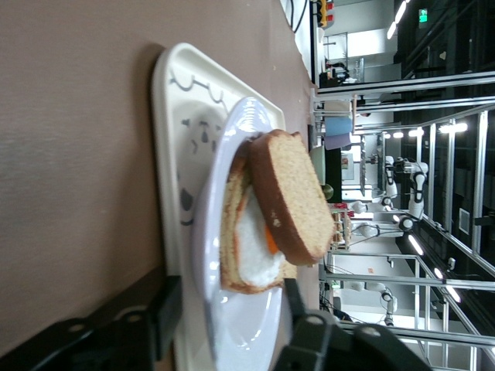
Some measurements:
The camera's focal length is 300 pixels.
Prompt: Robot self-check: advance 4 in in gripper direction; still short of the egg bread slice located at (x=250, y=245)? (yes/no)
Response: no

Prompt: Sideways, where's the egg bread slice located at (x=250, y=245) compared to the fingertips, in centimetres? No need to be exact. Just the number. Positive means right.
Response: 1

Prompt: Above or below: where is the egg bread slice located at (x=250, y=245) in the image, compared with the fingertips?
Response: above

